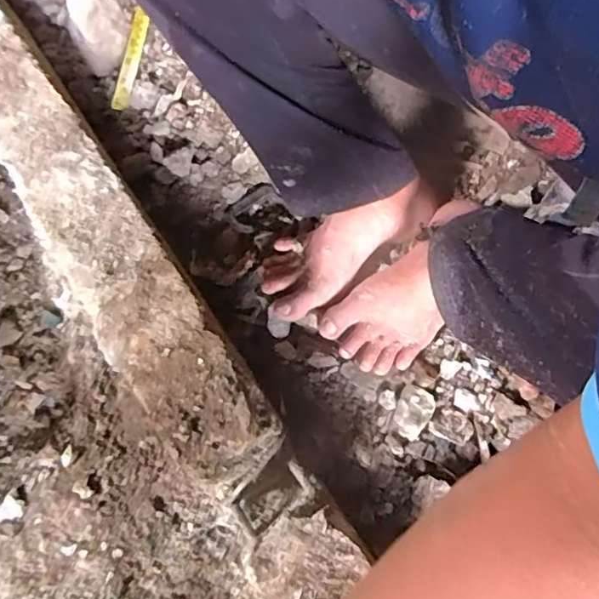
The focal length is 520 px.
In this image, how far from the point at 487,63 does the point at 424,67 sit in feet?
0.67

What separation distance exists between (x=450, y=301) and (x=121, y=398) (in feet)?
1.06

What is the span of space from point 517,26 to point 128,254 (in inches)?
14.41

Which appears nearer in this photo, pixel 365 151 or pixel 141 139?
pixel 365 151

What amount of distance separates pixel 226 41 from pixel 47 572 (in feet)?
1.53

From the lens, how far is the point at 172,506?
1.587ft

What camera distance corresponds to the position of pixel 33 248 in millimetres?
559

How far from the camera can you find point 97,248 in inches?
18.84

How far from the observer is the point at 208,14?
39.2 cm

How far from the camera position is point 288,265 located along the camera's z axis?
0.58 metres

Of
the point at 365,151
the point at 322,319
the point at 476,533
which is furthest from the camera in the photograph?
the point at 322,319

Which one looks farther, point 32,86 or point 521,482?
point 32,86

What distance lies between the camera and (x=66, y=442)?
1.672 feet

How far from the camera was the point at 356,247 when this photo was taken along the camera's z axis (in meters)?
0.55

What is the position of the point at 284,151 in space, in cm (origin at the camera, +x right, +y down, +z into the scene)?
(-1.3, -15.1, 51.0)

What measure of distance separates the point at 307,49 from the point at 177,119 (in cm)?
22.6

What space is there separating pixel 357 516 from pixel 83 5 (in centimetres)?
62.4

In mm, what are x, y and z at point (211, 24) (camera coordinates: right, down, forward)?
(-70, -223, 400)

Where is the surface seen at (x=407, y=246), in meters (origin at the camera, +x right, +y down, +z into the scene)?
(0.125, -0.064, 0.585)

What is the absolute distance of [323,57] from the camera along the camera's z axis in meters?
0.44

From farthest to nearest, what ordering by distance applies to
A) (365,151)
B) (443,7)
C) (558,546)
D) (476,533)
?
(365,151) > (443,7) > (476,533) > (558,546)

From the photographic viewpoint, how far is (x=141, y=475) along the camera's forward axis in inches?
19.07

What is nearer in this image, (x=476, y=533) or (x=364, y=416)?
(x=476, y=533)
